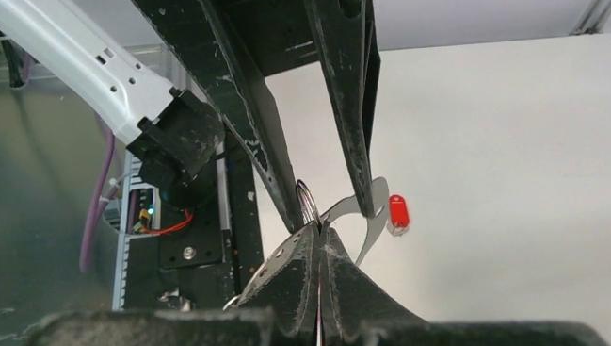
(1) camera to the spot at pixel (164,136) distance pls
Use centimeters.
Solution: The spot at pixel (164,136) has a depth from the camera of 39.2 cm.
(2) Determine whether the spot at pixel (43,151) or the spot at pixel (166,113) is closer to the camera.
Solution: Comparing the spot at pixel (43,151) with the spot at pixel (166,113), the nearer to the camera is the spot at pixel (166,113).
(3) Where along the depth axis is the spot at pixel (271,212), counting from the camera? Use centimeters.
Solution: The distance from the camera to the spot at pixel (271,212) is 51.2 cm.
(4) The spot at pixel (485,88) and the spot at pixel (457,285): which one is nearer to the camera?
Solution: Measured from the camera, the closer of the spot at pixel (485,88) and the spot at pixel (457,285) is the spot at pixel (457,285).
